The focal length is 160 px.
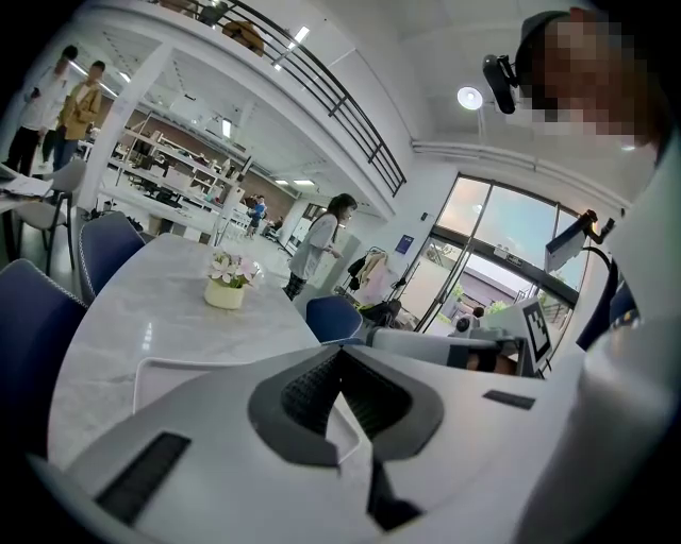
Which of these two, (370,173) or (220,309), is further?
(370,173)

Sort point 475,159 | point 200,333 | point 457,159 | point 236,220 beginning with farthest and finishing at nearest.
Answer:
point 236,220 → point 457,159 → point 475,159 → point 200,333

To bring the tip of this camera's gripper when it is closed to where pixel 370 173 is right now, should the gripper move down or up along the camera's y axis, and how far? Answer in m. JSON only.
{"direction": "up", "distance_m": 2.065}

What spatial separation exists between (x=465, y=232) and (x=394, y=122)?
310.2 cm

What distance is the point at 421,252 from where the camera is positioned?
11.045ft

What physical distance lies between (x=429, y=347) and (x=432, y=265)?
3610mm

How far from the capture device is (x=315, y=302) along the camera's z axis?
1.046 m

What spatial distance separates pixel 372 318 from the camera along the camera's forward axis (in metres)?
3.116

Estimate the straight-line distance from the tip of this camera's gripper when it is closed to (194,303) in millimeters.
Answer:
520

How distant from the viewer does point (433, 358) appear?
10.0 centimetres

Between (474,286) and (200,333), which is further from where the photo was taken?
(474,286)

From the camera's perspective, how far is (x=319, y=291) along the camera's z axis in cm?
419.6

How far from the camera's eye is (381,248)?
12.503 feet

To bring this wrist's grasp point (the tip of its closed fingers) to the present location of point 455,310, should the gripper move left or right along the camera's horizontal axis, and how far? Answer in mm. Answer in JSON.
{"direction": "right", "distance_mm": 2432}

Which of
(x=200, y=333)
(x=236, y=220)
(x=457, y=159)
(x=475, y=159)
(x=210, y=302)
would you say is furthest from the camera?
(x=236, y=220)

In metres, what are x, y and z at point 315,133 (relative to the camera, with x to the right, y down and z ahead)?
(-0.399, -2.221, 2.159)

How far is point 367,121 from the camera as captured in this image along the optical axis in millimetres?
2625

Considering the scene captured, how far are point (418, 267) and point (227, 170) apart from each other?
3908 mm

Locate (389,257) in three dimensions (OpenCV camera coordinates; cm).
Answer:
(109.5, -24.2, 342.6)

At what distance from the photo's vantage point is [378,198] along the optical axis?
355.4 cm

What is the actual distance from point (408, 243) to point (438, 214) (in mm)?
1026

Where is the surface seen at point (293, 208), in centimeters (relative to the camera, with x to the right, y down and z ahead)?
(-177.5, -228.2, 577.3)

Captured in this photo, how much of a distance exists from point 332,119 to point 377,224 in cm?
262.1

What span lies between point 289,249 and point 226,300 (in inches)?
208.80

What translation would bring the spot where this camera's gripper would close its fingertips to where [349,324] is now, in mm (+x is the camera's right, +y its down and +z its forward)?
(44, 249, 728)

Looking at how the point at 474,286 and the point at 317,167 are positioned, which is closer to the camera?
the point at 474,286

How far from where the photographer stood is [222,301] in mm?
434
